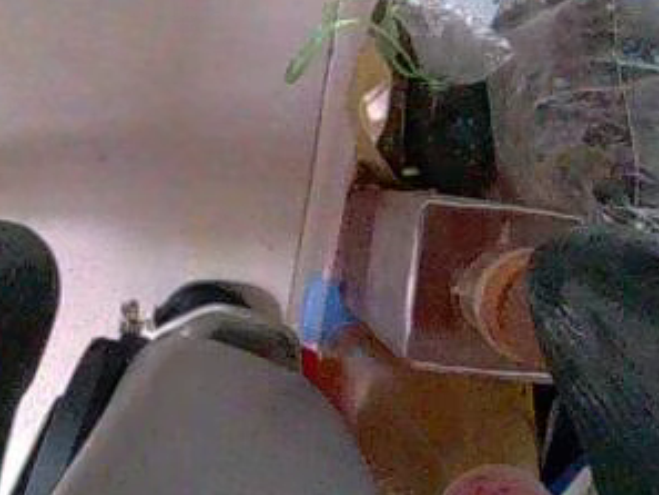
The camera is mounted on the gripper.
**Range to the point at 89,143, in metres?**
0.568 metres

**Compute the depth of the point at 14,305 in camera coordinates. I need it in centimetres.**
8.9 centimetres

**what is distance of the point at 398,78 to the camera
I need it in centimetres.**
41.7 centimetres

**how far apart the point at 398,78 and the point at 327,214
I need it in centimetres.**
17.4 centimetres

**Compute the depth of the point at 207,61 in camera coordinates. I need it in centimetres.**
57.1 centimetres

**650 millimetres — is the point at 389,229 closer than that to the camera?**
yep

